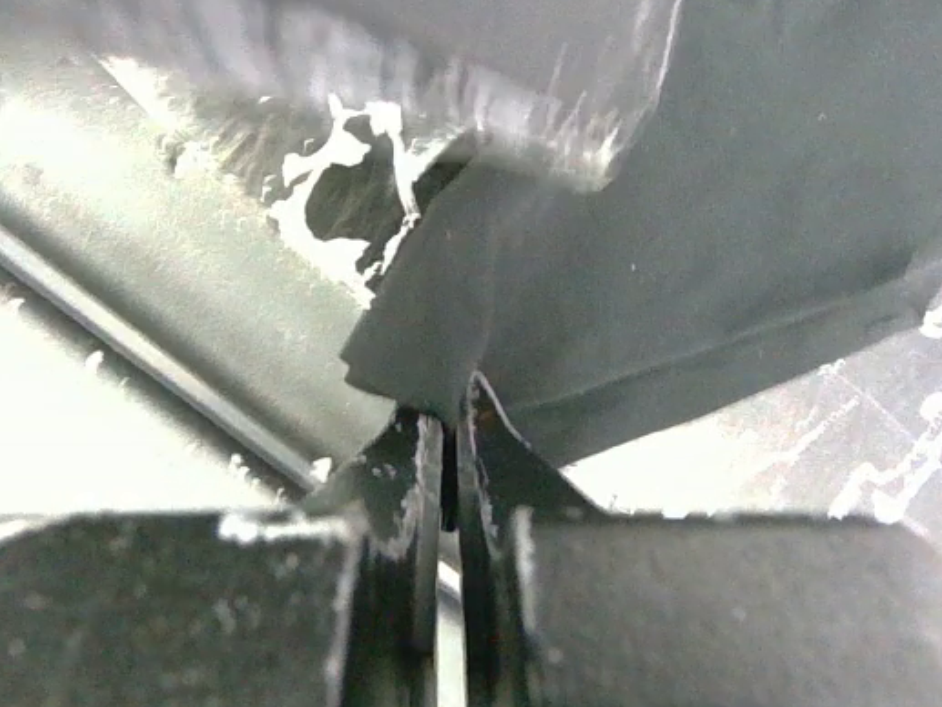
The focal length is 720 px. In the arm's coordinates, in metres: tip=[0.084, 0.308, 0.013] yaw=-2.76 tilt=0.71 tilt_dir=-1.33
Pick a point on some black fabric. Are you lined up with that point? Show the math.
Black fabric: pixel (839, 144)
Spot straight below the gripper: (447, 377)
Gap right in the picture ≈ 0.088 m
Gap up in the picture ≈ 0.049 m
Picture right, in the arm's axes = (cos(yaw), sin(yaw)) = (cos(-2.76), sin(-2.76)) = (-0.928, -0.372)
Picture up, in the arm's axes = (-sin(yaw), cos(yaw)) = (0.372, -0.928)
Move = gap right * picture right + gap up * picture up = 0.088 * (-0.928, -0.372) + 0.049 * (0.372, -0.928) = (-0.063, -0.078) m
New position = tip + move = (0.084, 0.308) + (-0.063, -0.078) = (0.021, 0.230) m
Distance to move = sqrt((-0.063)^2 + (-0.078)^2) = 0.100 m
Lined up (within 0.02 m)? 0.100 >= 0.02, so no
